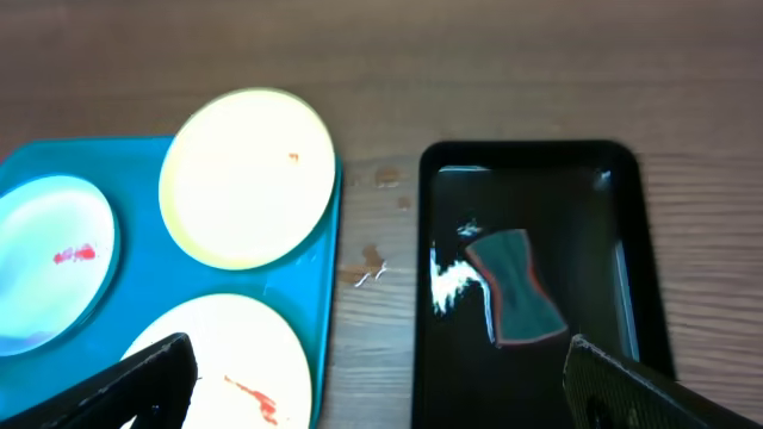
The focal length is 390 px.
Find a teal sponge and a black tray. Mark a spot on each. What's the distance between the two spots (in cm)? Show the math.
Teal sponge: at (513, 286), depth ~ 31.0 cm
Black tray: at (453, 346), depth ~ 32.5 cm
Gap across the image ~ 6.9 cm
Depth gap = 32.5 - 31.0 = 1.5 cm
Total distance = sqrt(gap across the image**2 + depth gap**2) = sqrt(6.9**2 + 1.5**2) = 7.1 cm
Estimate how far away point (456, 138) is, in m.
0.397
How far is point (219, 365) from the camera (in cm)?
34.1
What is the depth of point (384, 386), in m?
0.327
